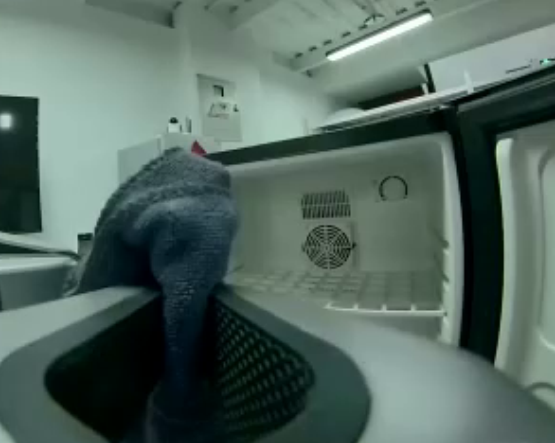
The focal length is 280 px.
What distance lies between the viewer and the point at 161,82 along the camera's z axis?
2.05 meters

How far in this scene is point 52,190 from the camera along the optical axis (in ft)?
4.68

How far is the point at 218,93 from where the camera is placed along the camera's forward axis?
7.780 ft

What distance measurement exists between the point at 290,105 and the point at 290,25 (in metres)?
1.05

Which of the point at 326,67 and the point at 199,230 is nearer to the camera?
the point at 199,230

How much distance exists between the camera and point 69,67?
1431 millimetres

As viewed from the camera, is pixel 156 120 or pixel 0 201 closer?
pixel 0 201

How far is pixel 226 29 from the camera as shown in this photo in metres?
2.46

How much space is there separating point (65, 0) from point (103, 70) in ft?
2.24

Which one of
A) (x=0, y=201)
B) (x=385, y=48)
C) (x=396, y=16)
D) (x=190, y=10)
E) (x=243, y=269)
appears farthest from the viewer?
(x=385, y=48)

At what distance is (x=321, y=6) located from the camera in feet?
8.44

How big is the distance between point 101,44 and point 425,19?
2.96 m

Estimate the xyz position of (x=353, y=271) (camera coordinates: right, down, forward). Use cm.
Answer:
(13.7, 9.1, 54.7)

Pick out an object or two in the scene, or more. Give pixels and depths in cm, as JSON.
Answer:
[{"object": "cloth", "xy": [169, 216], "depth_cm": 9.2}]

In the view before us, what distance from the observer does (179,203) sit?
0.313 ft

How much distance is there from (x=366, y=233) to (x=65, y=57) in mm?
2143

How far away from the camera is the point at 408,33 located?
312.3 centimetres

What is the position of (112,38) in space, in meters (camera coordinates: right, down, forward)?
(-1.245, -1.413, 1.671)
